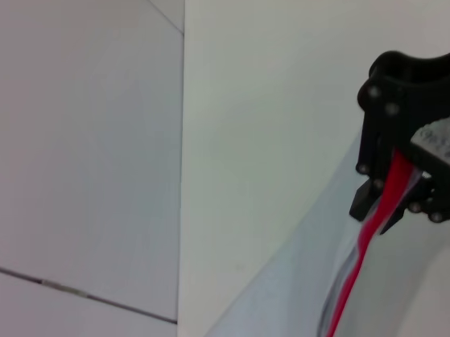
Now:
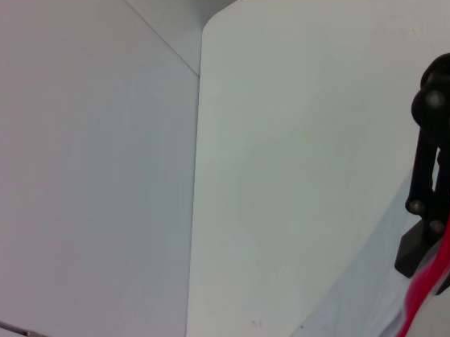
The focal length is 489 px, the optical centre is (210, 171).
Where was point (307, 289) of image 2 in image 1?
[286, 235]
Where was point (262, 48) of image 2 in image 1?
[243, 6]
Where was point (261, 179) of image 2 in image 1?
[244, 136]
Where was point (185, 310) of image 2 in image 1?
[177, 256]
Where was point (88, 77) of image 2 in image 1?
[78, 43]
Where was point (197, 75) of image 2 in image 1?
[182, 32]
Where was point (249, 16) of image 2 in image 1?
out of view
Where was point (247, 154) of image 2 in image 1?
[231, 112]
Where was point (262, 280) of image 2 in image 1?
[246, 228]
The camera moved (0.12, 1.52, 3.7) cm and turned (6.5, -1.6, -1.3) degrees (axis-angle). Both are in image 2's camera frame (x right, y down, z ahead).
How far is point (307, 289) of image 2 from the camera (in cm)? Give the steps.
Match in image 1: (286, 235)
Lens distortion: small
With the camera's turn undone = (286, 235) rotated by (-6.5, 1.6, 1.3) degrees = (300, 295)
Shift in x = 300 - 307 = -7 px, too small to triangulate
Estimated depth ≈ 39.3 cm
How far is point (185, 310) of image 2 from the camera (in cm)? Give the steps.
Match in image 1: (177, 256)
Lens distortion: small
With the camera's turn undone = (177, 256) rotated by (-6.5, 1.6, 1.3) degrees = (187, 314)
Shift in y = 314 - 310 = 4 px, too small to triangulate
Estimated depth ≈ 46.2 cm
